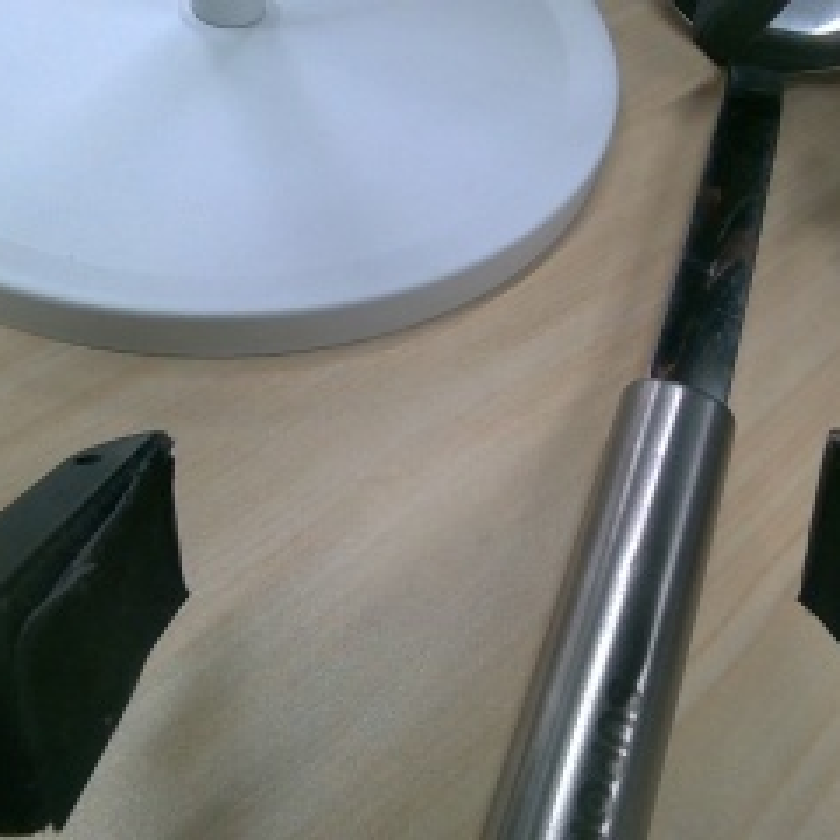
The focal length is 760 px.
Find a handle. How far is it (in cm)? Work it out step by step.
Location: (582, 768)
Endpoints: (561, 605), (687, 636)
Apparent size = sqrt((687 - 561)**2 + (636 - 605)**2) = 130 px
Actual size ~ 2.1 cm
Distance from the camera = focal length * actual size / apparent size = 760 * 2.1 / 130 = 12.3 cm
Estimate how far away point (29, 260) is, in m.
0.146
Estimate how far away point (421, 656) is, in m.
0.128
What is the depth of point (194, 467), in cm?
14.1
